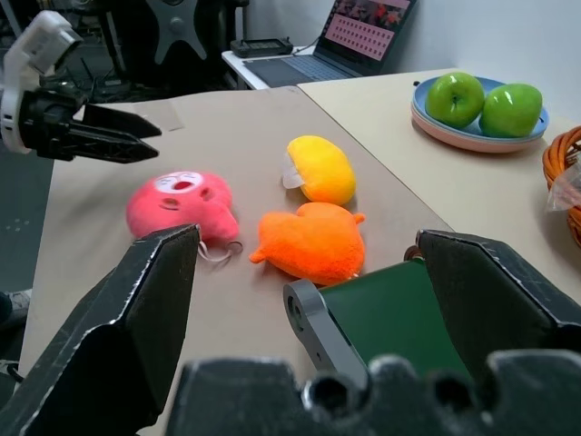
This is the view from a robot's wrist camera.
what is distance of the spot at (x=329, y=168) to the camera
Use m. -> I'd estimate 0.378 metres.
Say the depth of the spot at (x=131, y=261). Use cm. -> About 6.9 centimetres.
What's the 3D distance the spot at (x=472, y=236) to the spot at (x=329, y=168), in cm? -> The distance is about 30.2 centimetres.
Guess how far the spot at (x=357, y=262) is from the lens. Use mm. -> 294 millimetres from the camera.
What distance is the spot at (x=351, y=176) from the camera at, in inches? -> Maybe 15.3 inches.
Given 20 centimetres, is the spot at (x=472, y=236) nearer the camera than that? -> yes
